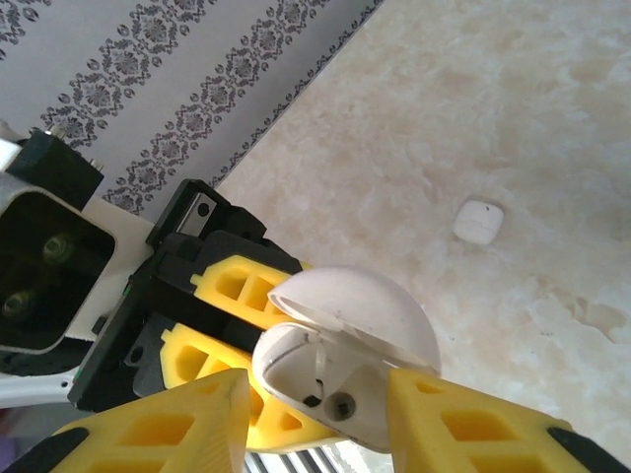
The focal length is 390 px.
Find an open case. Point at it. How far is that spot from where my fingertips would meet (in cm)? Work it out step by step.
Where the fingertips would meet: pixel (318, 387), depth ≈ 9.3 cm
Open case: pixel (365, 315), depth ≈ 9.0 cm
Ahead = object depth - fingertip depth = 9.0 - 9.3 = -0.3 cm
Right of the fingertips ≈ 1.1 cm
Down from the fingertips ≈ -1.8 cm
Straight-line distance = √(ahead² + right² + down²) = √((-0.3)² + 1.1² + (-1.8)²) = 2.1 cm
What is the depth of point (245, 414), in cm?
8.9
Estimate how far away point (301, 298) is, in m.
0.097
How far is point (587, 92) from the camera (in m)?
0.422
